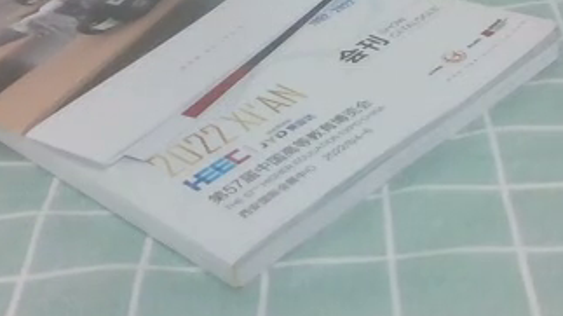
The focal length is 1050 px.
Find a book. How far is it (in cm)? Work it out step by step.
Pixel: (396, 65)
Endpoints: (104, 205), (555, 31)
Size in the image = √((555 - 104)² + (205 - 31)²) = 483 px
Actual size ≈ 23.1 cm
Depth = focal length · actual size / size in the image = 1050 · 23.1 / 483 = 50.2 cm
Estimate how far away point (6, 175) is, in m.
0.48
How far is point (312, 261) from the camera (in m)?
0.40
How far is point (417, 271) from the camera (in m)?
0.39
